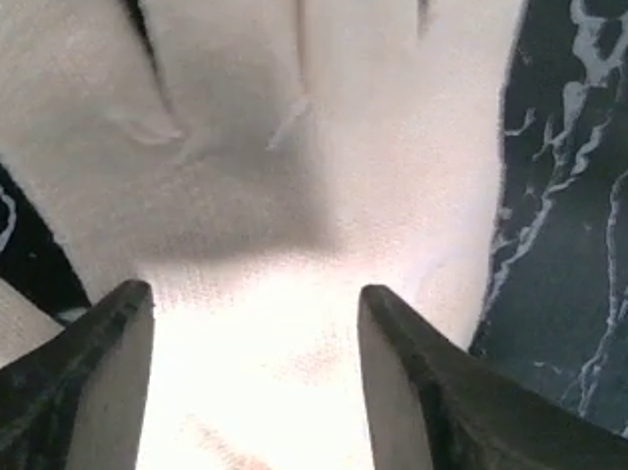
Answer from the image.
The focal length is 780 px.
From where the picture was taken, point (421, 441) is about 0.094 m away.
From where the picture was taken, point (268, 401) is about 0.175 m away.
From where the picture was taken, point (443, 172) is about 0.176 m away.
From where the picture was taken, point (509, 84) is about 0.186 m away.
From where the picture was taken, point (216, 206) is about 0.148 m away.
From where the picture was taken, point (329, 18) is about 0.143 m away.
